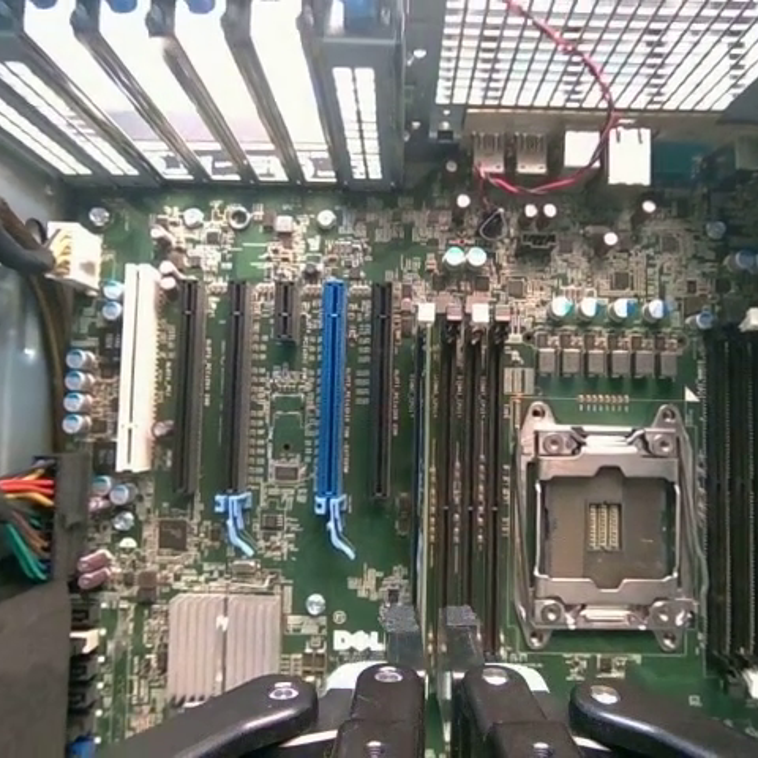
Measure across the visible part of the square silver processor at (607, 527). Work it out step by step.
Real span ≈ 8.4 cm
Edge pixels: (605, 629), (609, 427)
Span in the image = √((609 − 605)² + (629 − 427)²) = 202 px
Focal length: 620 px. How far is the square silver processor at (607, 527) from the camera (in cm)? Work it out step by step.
Depth = focal length × real span / span in the image = 620 × 8.4 / 202 = 25.8 cm
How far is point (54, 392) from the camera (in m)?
0.266
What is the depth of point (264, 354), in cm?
26.9
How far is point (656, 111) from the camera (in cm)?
23.8
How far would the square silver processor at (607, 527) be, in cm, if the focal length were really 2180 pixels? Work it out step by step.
Depth = focal length × real span / span in the image = 2180 × 8.4 / 202 = 90.7 cm
